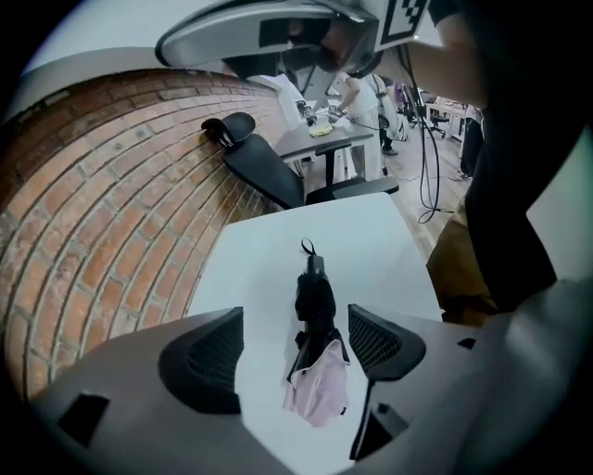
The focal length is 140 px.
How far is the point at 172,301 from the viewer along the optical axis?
0.291 metres

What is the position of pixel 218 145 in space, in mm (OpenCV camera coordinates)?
(-344, -424, 514)

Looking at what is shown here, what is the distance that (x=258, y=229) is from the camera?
44.6 cm

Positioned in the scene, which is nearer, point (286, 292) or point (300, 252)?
point (286, 292)

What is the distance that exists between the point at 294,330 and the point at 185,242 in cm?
39.1

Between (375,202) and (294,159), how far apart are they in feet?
2.705

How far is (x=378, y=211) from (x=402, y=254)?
0.430 ft

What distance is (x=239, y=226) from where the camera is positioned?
1.629ft

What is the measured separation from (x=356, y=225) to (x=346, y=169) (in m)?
2.083

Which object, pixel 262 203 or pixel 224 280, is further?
pixel 262 203

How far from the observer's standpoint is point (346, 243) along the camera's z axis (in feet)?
1.001

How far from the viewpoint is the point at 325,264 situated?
291 mm

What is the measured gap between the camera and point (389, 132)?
2192 millimetres

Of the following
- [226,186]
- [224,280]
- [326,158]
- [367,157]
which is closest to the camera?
[224,280]

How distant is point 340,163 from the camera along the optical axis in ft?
6.865

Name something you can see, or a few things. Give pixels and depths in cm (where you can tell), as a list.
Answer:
- brick wall [112,214]
- folded umbrella [315,301]
- white rectangular table [381,237]: 27.9 cm

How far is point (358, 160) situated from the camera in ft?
3.752

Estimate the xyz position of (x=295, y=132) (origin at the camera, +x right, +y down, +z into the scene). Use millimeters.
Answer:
(5, -1364, 1526)
